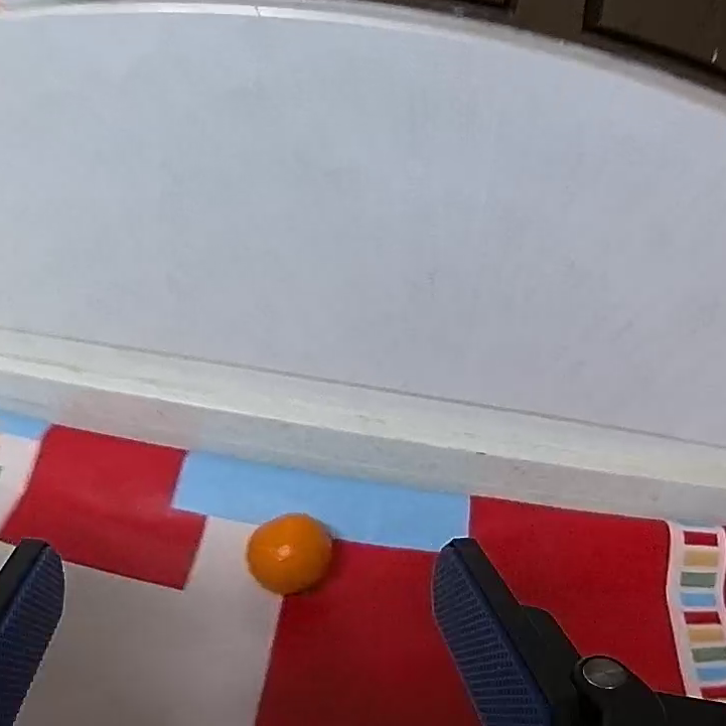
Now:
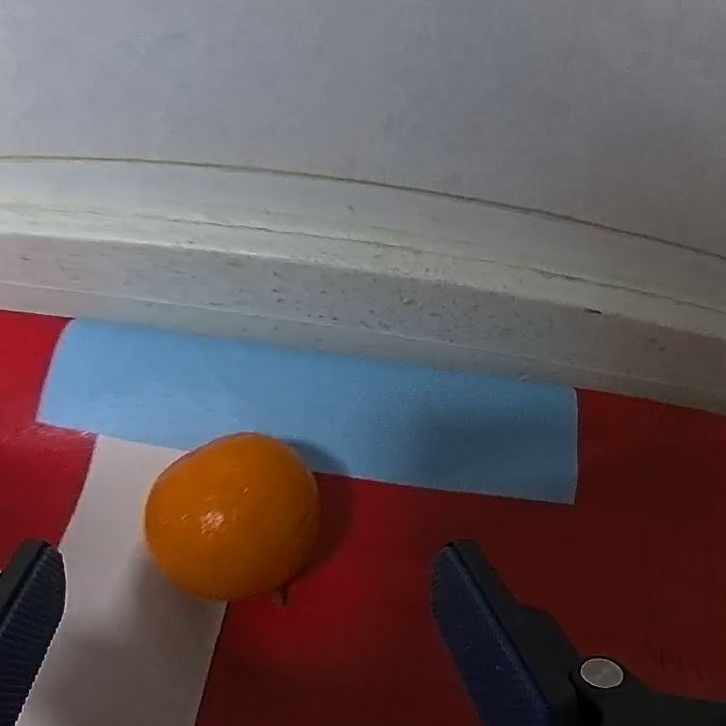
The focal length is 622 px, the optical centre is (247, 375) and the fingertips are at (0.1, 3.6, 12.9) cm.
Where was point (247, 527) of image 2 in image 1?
[301, 559]
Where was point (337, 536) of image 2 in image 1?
[342, 571]
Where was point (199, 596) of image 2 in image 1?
[273, 594]
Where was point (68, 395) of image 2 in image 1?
[190, 492]
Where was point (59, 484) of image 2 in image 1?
[185, 542]
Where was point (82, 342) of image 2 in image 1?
[197, 464]
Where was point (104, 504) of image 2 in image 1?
[212, 555]
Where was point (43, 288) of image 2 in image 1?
[170, 431]
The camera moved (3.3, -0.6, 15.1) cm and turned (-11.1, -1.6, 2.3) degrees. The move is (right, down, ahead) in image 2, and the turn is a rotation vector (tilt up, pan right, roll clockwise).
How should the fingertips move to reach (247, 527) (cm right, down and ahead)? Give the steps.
Same point in image 1: (301, 559)
Lens distortion: small
Corrected for the turn = (301, 559) rotated by (11.1, 1.6, -2.3) degrees = (321, 431)
Disparity in y = 431 − 527 = -96 px
Pixels from centre = 431 − 375 = 56 px
Depth = (focal length × move down − pixels from centre × move ahead) ÷ disparity = (622 × (-0.6) − 56 × 15.1) ÷ (-96) = (-373.2 − 845.6) ÷ (-96) = -1218.8 ÷ (-96) = 12.7 cm
Right of the camera = (x − centre x) × depth ÷ focal length = (247 − 247) × 12.7 ÷ 622 = 0.0 cm
Down from the camera = (y − centre y) × depth ÷ focal length = (527 − 375) × 12.7 ÷ 622 = 3.1 cm
From the fingertips = (right, down, depth) − fingertips = (0.0, 3.1, 12.7) − (0.1, 3.6, 12.9) = (-0.1, -0.5, -0.2) cm
If I closed now, would that point be between the fingertips? yes
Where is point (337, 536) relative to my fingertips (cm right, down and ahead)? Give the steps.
Same point in image 1: (342, 571)
Lens distortion: too large to triangulate
Depth by eye ≈ 15.3 cm
Right of the camera ≈ 2.3 cm
Down from the camera ≈ 4.1 cm
From the fingertips = (right, down, depth) − fingertips = (2.3, 4.1, 15.3) − (0.1, 3.6, 12.9) = (2.2, 0.5, 2.4) cm
If I closed now, would that point be between the fingertips? no
